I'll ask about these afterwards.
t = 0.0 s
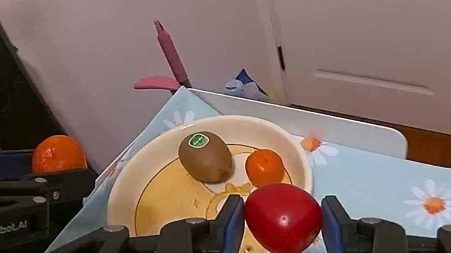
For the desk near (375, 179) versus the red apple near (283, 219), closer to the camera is the red apple.
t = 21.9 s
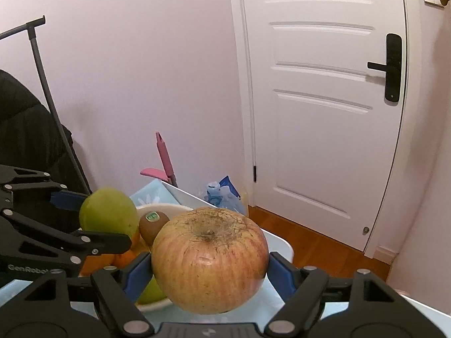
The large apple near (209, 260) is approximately 61 mm in width.
